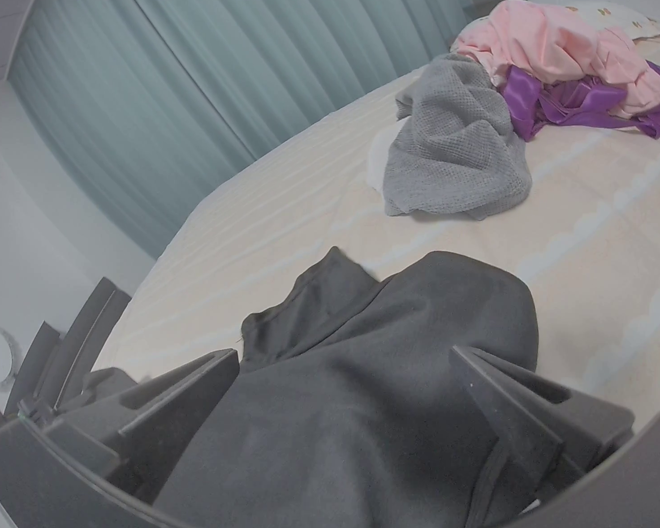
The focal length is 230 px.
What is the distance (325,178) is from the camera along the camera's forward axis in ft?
1.32

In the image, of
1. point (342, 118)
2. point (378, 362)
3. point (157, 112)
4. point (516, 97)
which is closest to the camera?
point (378, 362)

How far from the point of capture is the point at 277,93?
106.6 centimetres

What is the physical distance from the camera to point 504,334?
0.10 metres

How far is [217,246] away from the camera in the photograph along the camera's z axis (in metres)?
0.49

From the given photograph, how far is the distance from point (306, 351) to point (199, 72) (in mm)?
1581

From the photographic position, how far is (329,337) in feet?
0.55

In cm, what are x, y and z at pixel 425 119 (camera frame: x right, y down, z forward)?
(8.3, -12.4, 16.9)

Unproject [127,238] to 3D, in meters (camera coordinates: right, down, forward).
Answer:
(-2.037, -0.195, 1.887)

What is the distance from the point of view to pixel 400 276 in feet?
0.55

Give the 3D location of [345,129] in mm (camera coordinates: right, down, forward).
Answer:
(41, -368, 573)

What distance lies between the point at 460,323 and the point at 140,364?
513 mm

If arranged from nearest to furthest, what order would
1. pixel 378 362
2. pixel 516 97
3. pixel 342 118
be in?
pixel 378 362, pixel 516 97, pixel 342 118

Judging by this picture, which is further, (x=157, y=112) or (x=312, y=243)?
(x=157, y=112)

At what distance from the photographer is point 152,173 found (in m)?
1.44

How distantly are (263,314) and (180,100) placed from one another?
1.59m

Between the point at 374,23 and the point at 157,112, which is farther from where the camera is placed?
the point at 157,112

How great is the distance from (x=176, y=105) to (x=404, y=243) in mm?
1671

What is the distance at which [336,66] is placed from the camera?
956mm

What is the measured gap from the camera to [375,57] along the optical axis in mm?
914

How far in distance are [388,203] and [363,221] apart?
0.04 metres

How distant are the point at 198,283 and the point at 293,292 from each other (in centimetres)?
29.7
